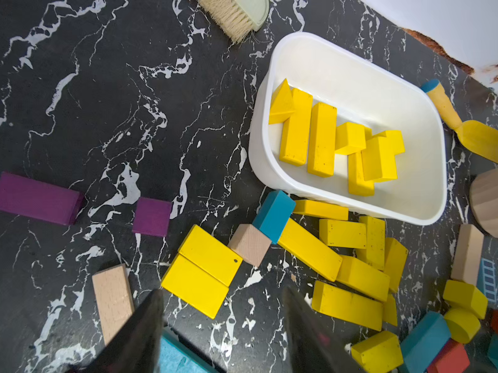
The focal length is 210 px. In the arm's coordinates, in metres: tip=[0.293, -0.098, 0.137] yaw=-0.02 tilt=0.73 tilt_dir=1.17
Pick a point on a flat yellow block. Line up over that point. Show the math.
Flat yellow block: at (201, 271)
Going straight down, the gripper lands at: (188, 261)
Error right in the picture ≈ 0.013 m
Error up in the picture ≈ -0.009 m
Picture right, in the arm's axes = (cos(yaw), sin(yaw)) = (cos(-0.02), sin(-0.02)) = (1.000, -0.020)
Picture up, in the arm's axes = (-sin(yaw), cos(yaw)) = (0.020, 1.000)
Move = error right × picture right + error up × picture up = 0.013 × (1.000, -0.020) + (-0.009) × (0.020, 1.000) = (0.013, -0.009) m
Goal = tip + move = (0.293, -0.098) + (0.013, -0.009) = (0.306, -0.107) m
Distance to move = √(0.013² + (-0.009)²) = 0.016 m
Lined up to begin with (within 0.02 m)? 0.016 < 0.02, so yes
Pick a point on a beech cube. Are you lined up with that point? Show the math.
Beech cube: at (249, 246)
Going straight down, the gripper lands at: (188, 261)
Error right in the picture ≈ 0.057 m
Error up in the picture ≈ 0.013 m
Picture right, in the arm's axes = (cos(yaw), sin(yaw)) = (cos(-0.02), sin(-0.02)) = (1.000, -0.020)
Picture up, in the arm's axes = (-sin(yaw), cos(yaw)) = (0.020, 1.000)
Move = error right × picture right + error up × picture up = 0.057 × (1.000, -0.020) + 0.013 × (0.020, 1.000) = (0.057, 0.012) m
Goal = tip + move = (0.293, -0.098) + (0.057, 0.012) = (0.350, -0.086) m
Distance to move = √(0.057² + 0.012²) = 0.058 m
Lined up (within 0.02 m)? 0.058 ≥ 0.02, so no
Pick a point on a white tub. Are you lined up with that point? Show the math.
White tub: at (353, 80)
Going straight down, the gripper lands at: (188, 261)
Error right in the picture ≈ 0.192 m
Error up in the picture ≈ 0.198 m
Picture right, in the arm's axes = (cos(yaw), sin(yaw)) = (cos(-0.02), sin(-0.02)) = (1.000, -0.020)
Picture up, in the arm's axes = (-sin(yaw), cos(yaw)) = (0.020, 1.000)
Move = error right × picture right + error up × picture up = 0.192 × (1.000, -0.020) + 0.198 × (0.020, 1.000) = (0.196, 0.194) m
Goal = tip + move = (0.293, -0.098) + (0.196, 0.194) = (0.489, 0.096) m
Distance to move = √(0.196² + 0.194²) = 0.276 m
Lined up (within 0.02 m)? 0.276 ≥ 0.02, so no
